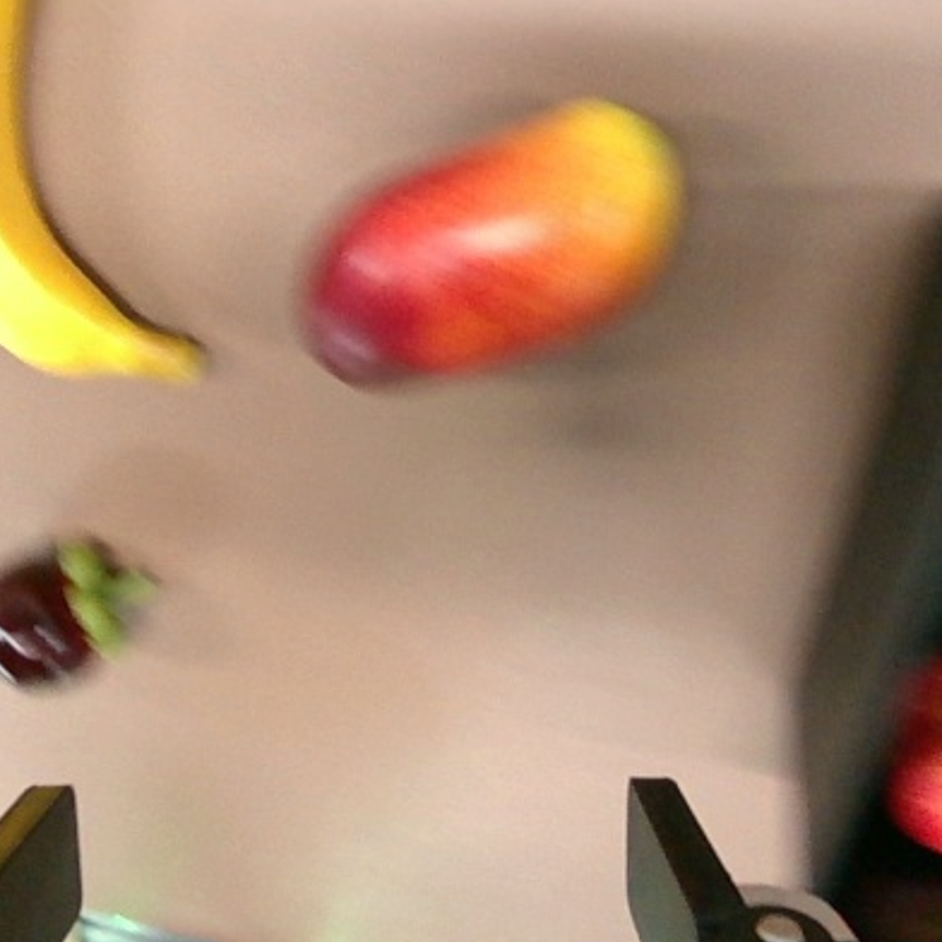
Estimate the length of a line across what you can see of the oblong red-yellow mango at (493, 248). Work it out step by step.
Actual size: about 6.1 cm
Edges: (453, 158), (539, 351)
Size in the image = sqrt((539 - 453)^2 + (351 - 158)^2) = 211 px
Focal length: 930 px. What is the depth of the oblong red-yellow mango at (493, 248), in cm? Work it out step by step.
Depth = focal length * actual size / size in the image = 930 * 6.1 / 211 = 26.9 cm
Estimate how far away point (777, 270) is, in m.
0.297
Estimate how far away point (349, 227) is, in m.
0.269
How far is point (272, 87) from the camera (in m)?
0.301
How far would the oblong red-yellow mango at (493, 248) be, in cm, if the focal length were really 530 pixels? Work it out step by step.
Depth = focal length * actual size / size in the image = 530 * 6.1 / 211 = 15.3 cm
